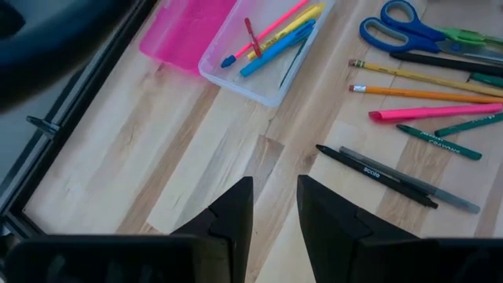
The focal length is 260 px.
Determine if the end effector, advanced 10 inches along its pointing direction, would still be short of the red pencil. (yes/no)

yes

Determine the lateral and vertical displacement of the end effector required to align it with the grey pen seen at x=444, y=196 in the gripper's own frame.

right 7.8 inches, down 3.6 inches

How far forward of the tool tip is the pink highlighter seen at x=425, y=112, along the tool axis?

7.8 inches

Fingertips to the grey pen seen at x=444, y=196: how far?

10.2 inches

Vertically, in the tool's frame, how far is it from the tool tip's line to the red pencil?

up 4.1 inches

